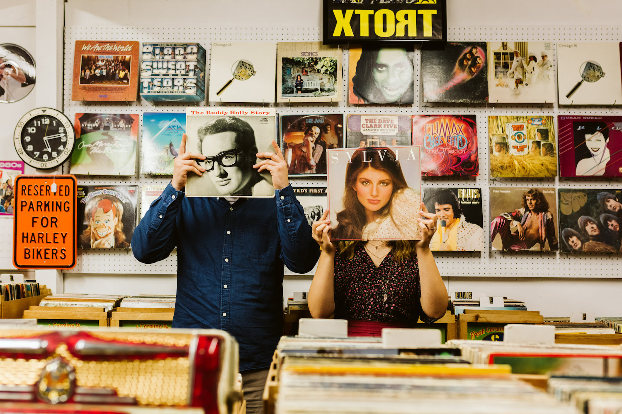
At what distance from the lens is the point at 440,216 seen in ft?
8.73

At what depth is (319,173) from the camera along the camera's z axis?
2693 millimetres

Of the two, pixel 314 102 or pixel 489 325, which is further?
pixel 314 102

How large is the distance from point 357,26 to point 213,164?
1.68m

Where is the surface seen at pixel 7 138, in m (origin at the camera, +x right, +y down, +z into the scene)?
(-2.11, -0.48, 2.86)

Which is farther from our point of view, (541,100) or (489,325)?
(541,100)

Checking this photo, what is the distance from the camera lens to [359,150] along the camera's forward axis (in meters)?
1.52

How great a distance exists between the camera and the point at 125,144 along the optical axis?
2.74m

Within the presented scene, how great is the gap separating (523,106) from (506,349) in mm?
2341

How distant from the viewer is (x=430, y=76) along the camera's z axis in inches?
106

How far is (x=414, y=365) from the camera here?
2.43 ft

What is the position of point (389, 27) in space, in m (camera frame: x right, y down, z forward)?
(0.51, -1.17, 2.68)

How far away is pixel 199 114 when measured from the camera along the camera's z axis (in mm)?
1550

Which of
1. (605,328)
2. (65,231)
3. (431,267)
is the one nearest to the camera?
(431,267)

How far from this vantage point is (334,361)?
0.76 m

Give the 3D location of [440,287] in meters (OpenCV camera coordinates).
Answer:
(0.47, 0.29, 1.48)

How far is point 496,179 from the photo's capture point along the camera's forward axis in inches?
106

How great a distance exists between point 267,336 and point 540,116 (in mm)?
2291

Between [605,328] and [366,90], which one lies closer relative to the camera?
[605,328]

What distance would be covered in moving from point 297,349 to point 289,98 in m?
2.13

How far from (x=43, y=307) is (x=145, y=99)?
1406 mm

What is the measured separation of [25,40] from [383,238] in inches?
116

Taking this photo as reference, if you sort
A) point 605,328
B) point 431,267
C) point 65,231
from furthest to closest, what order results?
1. point 65,231
2. point 605,328
3. point 431,267
